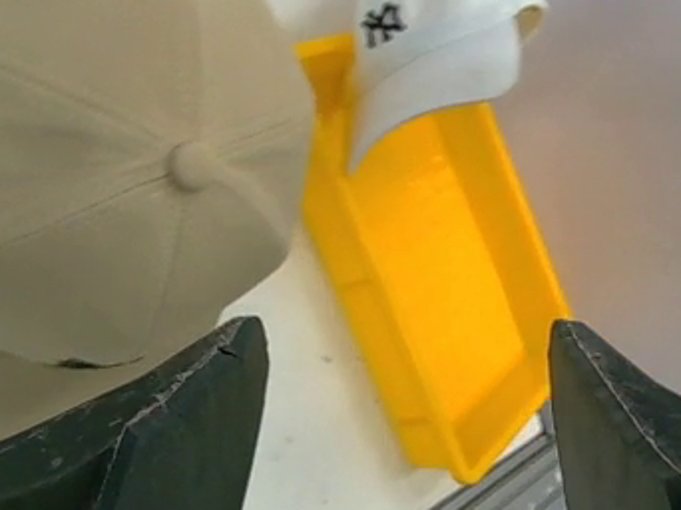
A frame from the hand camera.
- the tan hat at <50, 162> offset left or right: 11.6 centimetres to the left
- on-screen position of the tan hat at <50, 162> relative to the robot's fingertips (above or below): above
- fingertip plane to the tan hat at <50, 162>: 9.4 centimetres
